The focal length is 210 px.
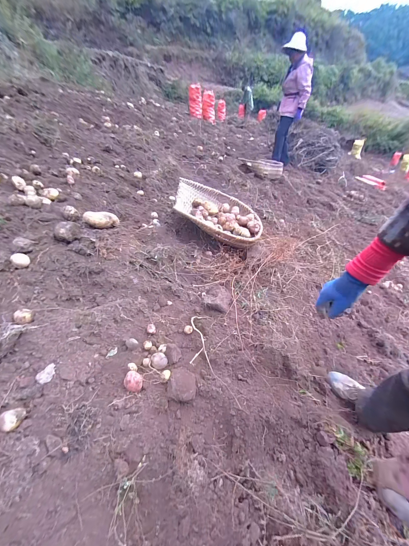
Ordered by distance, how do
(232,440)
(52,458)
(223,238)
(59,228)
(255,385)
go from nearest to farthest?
1. (52,458)
2. (232,440)
3. (255,385)
4. (59,228)
5. (223,238)

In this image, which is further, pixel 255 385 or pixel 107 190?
pixel 107 190

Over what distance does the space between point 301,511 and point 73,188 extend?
1.634m

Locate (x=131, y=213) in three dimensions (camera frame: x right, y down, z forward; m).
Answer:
(-0.437, -0.349, 1.253)

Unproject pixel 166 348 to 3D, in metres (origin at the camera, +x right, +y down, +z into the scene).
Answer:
(-0.139, 0.279, 0.747)

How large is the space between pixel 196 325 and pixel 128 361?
297 mm

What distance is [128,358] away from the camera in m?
0.718

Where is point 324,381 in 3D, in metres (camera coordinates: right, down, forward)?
(0.535, 0.483, 0.888)

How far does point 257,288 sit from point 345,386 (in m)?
0.570

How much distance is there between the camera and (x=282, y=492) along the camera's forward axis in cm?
54.4

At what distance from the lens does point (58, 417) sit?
548 millimetres

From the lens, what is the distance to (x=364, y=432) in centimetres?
76.5

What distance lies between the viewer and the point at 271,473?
59.4 centimetres

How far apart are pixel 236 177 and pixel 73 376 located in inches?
92.64

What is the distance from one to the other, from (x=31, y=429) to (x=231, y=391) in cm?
55.8

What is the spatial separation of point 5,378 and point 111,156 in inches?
72.77

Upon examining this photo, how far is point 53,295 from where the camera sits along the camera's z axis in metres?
0.768

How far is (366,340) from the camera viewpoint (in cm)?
112.0

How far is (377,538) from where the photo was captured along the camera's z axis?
50.7 cm

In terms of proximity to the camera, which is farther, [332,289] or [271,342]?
[271,342]

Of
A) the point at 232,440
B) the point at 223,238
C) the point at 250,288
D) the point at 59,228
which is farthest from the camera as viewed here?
the point at 223,238

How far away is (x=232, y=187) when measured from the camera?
2.170 metres
